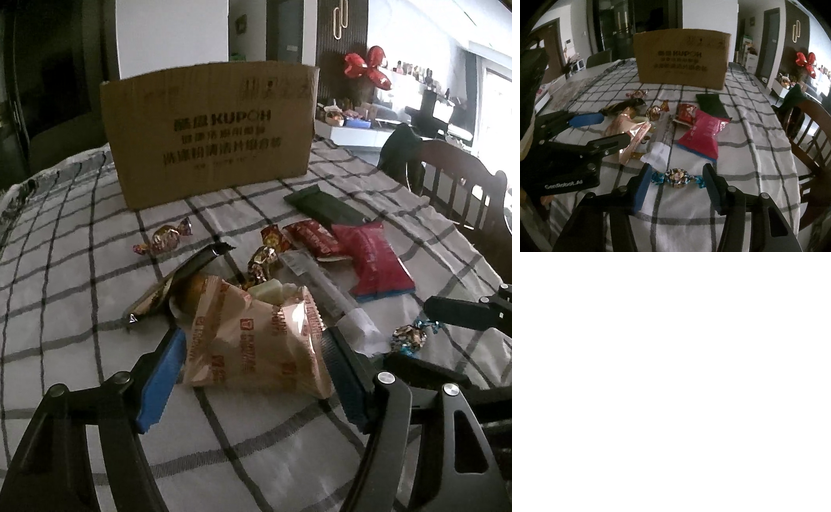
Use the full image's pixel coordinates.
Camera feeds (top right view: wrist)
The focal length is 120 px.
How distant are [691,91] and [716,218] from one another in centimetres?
25.3

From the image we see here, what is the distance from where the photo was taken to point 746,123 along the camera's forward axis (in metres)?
0.18

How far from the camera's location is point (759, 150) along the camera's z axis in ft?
0.50

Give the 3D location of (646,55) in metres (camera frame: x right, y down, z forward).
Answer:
(-0.076, -0.192, 0.241)

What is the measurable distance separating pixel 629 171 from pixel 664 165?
0.05m

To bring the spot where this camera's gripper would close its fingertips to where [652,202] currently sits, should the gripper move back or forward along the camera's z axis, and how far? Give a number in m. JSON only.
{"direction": "back", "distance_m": 0.018}

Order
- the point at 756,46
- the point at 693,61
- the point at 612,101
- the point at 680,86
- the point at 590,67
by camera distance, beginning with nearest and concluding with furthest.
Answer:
the point at 693,61 → the point at 612,101 → the point at 680,86 → the point at 590,67 → the point at 756,46

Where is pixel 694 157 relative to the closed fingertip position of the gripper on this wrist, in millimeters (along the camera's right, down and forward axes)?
(21, -6, 22)

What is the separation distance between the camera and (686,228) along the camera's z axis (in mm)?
92

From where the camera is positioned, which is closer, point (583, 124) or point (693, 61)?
point (583, 124)

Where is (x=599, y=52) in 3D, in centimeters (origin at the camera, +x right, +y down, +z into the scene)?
(-132.2, -136.9, 133.3)

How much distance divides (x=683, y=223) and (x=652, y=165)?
0.07 metres

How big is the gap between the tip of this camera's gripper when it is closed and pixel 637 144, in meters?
0.06

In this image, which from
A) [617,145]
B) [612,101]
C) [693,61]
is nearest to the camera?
[617,145]

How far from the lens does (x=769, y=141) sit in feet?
0.53

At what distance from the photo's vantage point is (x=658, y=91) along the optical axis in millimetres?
271

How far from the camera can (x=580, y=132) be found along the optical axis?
0.18 metres

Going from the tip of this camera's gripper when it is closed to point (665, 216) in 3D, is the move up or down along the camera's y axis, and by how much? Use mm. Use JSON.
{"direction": "down", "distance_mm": 50}

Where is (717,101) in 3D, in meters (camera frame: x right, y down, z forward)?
(0.079, -0.063, 0.223)

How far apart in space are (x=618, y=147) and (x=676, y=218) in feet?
0.31

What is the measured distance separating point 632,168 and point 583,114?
105mm

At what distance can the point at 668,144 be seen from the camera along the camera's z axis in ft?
0.51

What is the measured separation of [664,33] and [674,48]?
0.143ft

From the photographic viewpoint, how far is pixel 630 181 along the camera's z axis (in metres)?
0.08

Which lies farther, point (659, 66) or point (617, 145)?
point (659, 66)

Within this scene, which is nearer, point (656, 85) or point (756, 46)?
point (656, 85)

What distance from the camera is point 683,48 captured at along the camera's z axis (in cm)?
21.3
